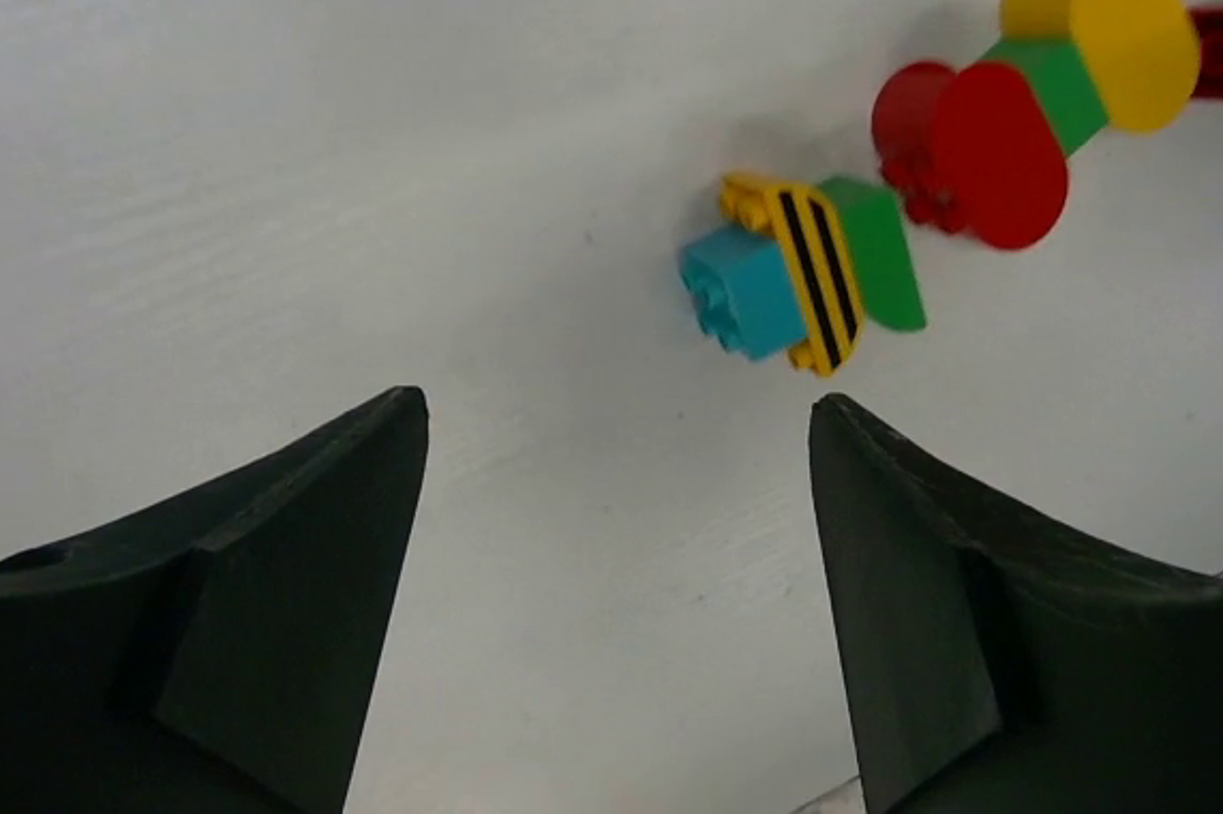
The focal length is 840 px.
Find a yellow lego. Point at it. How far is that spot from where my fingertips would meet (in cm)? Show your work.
Where the fingertips would meet: at (611, 408), depth ≈ 14.9 cm
Yellow lego: at (791, 213), depth ≈ 23.5 cm
Ahead = object depth − fingertip depth = 23.5 − 14.9 = 8.6 cm
Right of the fingertips ≈ 4.7 cm
Down from the fingertips ≈ -4.5 cm
Straight-line distance = √(ahead² + right² + down²) = √(8.6² + 4.7² + (-4.5)²) = 10.8 cm
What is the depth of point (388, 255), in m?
0.236
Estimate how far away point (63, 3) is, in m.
0.197
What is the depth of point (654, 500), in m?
0.283
